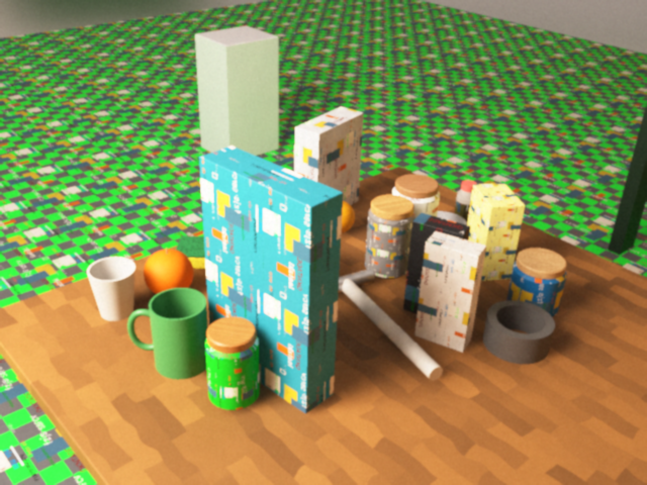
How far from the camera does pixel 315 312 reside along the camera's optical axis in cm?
92.5

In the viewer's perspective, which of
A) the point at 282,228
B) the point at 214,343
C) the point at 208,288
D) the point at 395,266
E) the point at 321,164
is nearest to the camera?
the point at 282,228

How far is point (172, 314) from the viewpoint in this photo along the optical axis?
3.565 ft

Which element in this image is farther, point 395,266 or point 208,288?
point 395,266

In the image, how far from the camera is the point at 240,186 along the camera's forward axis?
0.917 metres

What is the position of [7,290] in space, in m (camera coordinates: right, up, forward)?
(-1.041, -0.158, 2.363)

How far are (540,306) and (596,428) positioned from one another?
25.1 cm

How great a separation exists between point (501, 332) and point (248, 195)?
459 mm

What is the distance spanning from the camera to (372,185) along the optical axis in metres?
1.652

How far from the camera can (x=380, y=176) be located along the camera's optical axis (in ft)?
5.569

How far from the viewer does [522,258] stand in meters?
1.198

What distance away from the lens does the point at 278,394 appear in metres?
1.029

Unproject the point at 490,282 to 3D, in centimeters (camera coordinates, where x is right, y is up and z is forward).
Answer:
(30.5, -7.3, 130.9)

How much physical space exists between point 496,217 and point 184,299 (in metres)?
0.553

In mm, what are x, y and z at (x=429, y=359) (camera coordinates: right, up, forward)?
(158, -175, 1073)

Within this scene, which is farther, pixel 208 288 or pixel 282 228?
pixel 208 288

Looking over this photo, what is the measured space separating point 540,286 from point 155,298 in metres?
0.613

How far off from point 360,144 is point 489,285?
418mm

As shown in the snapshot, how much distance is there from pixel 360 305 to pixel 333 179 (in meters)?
0.352

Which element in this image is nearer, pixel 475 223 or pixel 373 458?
pixel 373 458

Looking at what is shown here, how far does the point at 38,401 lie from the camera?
40.59 inches

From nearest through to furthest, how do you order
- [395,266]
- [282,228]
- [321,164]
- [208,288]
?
[282,228]
[208,288]
[395,266]
[321,164]

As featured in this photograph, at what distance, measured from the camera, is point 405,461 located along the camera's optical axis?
0.931 m
